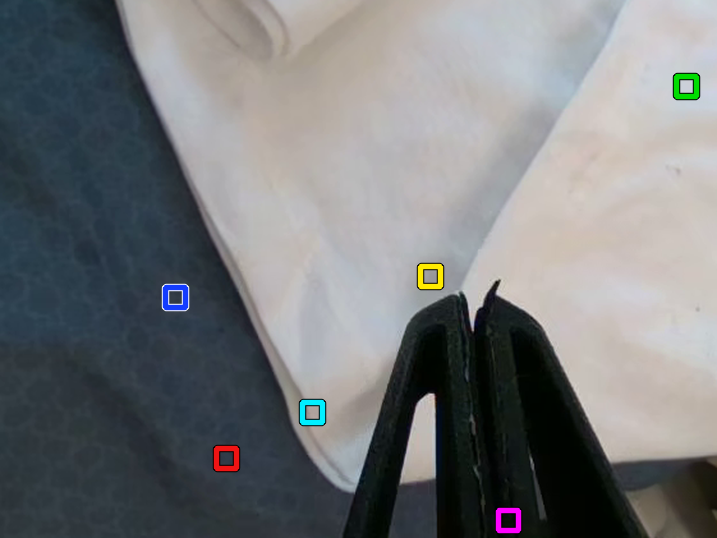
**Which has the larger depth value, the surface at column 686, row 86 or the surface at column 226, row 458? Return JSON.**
{"answer": "surface at column 686, row 86"}

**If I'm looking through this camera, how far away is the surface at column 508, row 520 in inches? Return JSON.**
{"answer_in": 3.4}

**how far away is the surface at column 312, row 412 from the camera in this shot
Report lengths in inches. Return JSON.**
{"answer_in": 8.7}

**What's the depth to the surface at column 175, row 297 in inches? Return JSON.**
{"answer_in": 8.2}

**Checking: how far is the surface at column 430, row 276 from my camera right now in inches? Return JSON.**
{"answer_in": 9.1}

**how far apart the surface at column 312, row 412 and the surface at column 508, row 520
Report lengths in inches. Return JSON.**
{"answer_in": 5.5}

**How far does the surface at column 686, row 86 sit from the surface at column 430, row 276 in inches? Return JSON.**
{"answer_in": 4.1}

